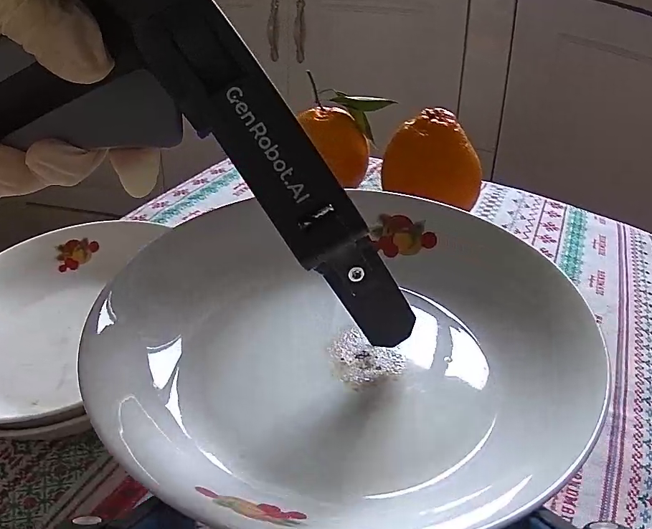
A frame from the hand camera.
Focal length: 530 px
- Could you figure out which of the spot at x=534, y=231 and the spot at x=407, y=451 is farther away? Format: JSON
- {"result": "spot at x=534, y=231"}
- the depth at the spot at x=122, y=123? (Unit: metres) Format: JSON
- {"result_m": 0.175}
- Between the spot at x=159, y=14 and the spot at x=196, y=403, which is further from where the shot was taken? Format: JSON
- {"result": "spot at x=196, y=403"}
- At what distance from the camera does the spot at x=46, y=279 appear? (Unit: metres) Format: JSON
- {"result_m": 0.321}
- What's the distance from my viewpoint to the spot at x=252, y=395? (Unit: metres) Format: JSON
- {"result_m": 0.163}
